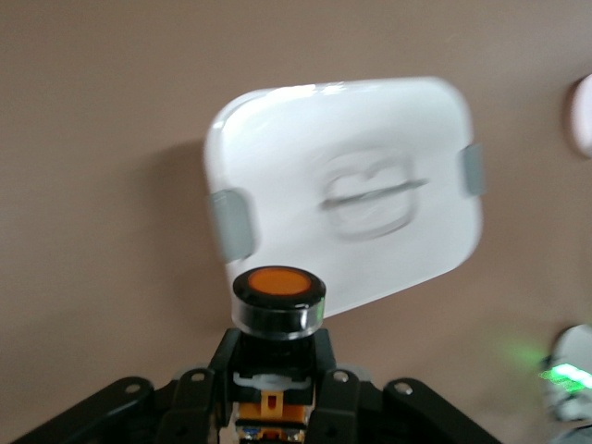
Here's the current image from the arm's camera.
Input: how far between the surface at [121, 290] and the surface at [253, 424]
Output: roughly 369 millimeters
Input: How distant is the surface at [473, 104] from the surface at [447, 142]?
Output: That's roughly 289 millimeters.
Input: Compute the norm of the vector from the surface at [363, 291] to the surface at [274, 289].
Output: Looks like 280 millimeters.
Input: 80 millimeters — is the surface at [253, 424] closer than that to the camera? True or false?
Output: False.
Input: How far into the scene is the surface at [363, 291], counting from the camera?
Output: Somewhere near 399 millimeters.
Input: Quick one: depth of the surface at [121, 290]?
Output: Close to 435 millimeters.
